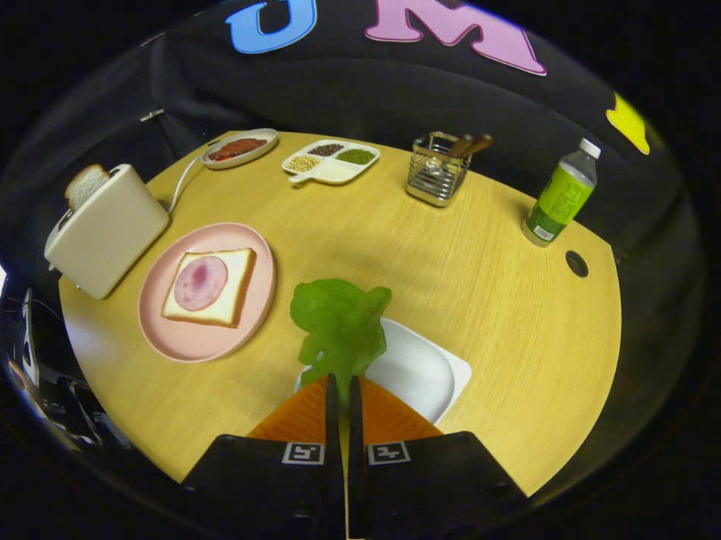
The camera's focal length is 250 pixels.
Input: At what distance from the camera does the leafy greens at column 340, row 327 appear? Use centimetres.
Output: 15.6 centimetres
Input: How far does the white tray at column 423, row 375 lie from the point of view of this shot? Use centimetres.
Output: 20.3 centimetres
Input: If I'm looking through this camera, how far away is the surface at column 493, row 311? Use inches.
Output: 9.7 inches
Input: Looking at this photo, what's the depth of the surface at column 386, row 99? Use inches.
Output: 16.0 inches
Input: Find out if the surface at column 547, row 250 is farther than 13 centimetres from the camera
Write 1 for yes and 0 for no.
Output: 1
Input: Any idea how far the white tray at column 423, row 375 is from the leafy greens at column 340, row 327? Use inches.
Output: 4.3 inches
